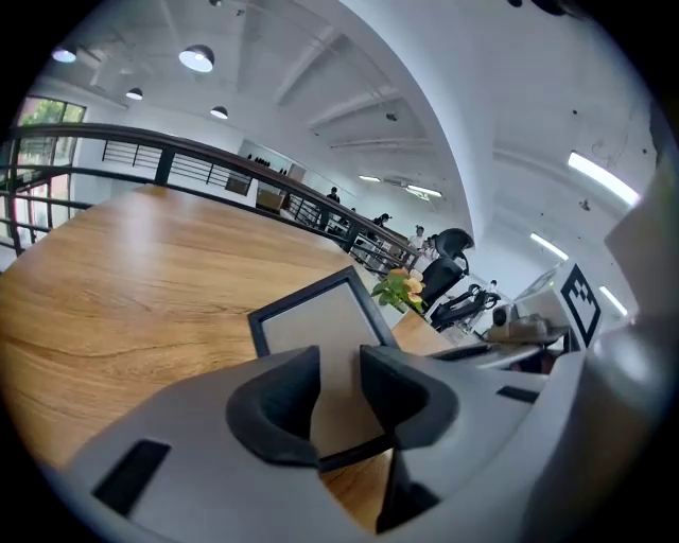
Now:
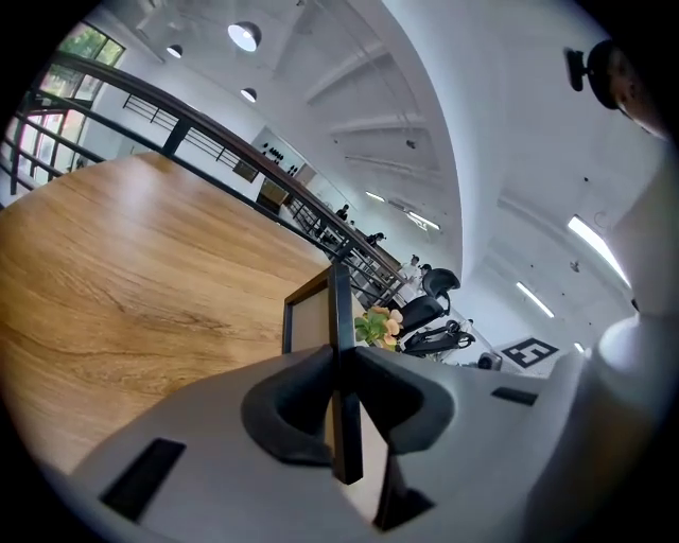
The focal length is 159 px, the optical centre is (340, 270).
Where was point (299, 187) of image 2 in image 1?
[296, 184]
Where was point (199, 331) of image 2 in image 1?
[229, 317]
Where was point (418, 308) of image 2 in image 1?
[437, 271]
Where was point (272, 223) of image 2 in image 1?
[277, 223]
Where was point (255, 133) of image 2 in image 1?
[236, 147]
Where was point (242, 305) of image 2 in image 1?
[266, 292]
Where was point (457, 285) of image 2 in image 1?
[471, 244]
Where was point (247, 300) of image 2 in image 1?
[270, 287]
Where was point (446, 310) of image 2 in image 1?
[465, 270]
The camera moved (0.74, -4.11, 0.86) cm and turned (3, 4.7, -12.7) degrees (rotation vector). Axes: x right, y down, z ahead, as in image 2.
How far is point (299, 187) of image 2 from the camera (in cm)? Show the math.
Match in image 1: (296, 184)
Lens distortion: too large to triangulate
Depth by eye ≈ 80.2 cm
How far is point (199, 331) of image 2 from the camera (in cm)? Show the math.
Match in image 1: (229, 317)
Lens distortion: too large to triangulate
Depth by eye ≈ 15.6 cm
